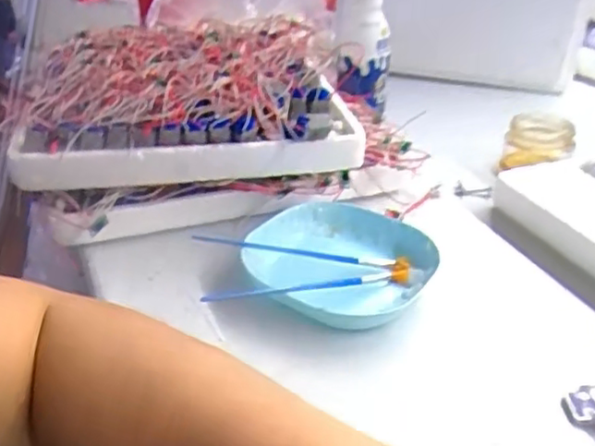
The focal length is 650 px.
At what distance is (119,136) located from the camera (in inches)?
20.05

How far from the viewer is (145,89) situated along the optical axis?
563 millimetres

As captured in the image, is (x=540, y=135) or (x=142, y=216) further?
(x=540, y=135)

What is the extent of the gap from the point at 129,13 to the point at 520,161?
1.029m

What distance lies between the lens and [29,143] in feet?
1.616

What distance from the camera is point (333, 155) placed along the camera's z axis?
0.534 m

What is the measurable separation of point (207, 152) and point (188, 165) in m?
0.019

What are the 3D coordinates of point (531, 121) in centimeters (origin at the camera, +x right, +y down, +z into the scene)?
(23.5, -10.3, 66.8)

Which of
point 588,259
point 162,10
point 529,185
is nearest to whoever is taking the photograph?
point 588,259

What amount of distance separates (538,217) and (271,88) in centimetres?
25.2

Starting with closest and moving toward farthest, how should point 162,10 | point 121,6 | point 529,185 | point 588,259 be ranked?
point 588,259 → point 529,185 → point 162,10 → point 121,6

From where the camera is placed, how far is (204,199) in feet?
1.804

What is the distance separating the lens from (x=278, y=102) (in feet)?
1.851

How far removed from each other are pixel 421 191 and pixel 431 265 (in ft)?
0.473

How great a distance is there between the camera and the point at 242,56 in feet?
2.041

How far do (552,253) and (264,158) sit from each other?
0.238 meters

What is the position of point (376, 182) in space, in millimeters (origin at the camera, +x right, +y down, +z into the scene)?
(72, -38, 602)

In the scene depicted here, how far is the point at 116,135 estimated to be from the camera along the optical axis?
0.509 meters

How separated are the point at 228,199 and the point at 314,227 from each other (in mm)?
77

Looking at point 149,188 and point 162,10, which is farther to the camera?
point 162,10

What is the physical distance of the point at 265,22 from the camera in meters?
0.775

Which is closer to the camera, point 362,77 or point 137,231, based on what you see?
point 137,231

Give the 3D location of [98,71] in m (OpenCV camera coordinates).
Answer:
(-0.186, -0.141, 0.587)
